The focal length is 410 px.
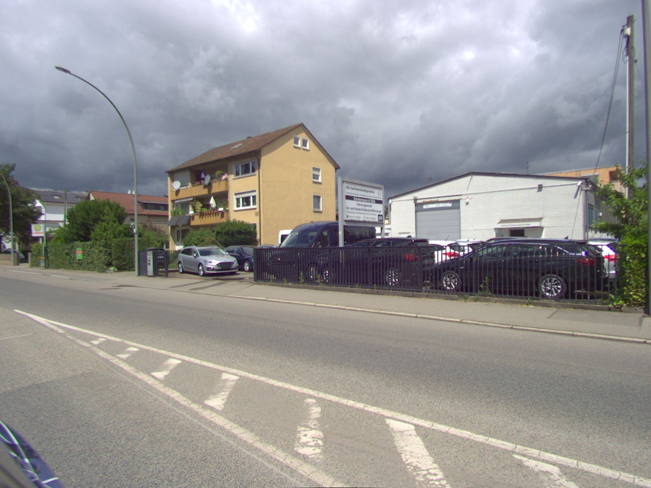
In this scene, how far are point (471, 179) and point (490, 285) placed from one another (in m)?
23.0

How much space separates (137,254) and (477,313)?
18.8m

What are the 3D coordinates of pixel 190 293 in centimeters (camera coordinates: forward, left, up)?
(1473, 484, -172)

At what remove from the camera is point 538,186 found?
27934mm

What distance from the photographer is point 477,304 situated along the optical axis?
31.7 ft

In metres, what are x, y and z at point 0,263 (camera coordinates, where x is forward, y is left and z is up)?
(42.58, 33.12, -1.92)

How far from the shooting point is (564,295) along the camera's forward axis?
952cm

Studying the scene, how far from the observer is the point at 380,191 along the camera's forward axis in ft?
50.9

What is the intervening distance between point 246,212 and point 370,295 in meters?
24.9

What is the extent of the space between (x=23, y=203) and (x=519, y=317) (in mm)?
54453

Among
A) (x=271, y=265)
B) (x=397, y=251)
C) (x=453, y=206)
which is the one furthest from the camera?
(x=453, y=206)

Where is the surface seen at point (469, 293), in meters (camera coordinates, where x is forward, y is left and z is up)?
(10.72, -3.85, -1.28)

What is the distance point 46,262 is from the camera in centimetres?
3258

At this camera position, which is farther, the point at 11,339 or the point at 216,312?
the point at 216,312

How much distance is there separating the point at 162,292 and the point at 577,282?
13387 millimetres

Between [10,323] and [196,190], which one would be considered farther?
[196,190]

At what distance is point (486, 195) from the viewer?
99.3 feet

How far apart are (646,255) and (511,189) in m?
22.7

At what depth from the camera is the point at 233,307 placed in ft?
35.7

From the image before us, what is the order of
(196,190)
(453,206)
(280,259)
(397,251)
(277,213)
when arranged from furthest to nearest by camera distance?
(196,190) → (277,213) → (453,206) → (280,259) → (397,251)

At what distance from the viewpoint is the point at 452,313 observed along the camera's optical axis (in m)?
8.79

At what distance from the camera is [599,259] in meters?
9.50

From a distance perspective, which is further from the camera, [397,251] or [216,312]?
[397,251]
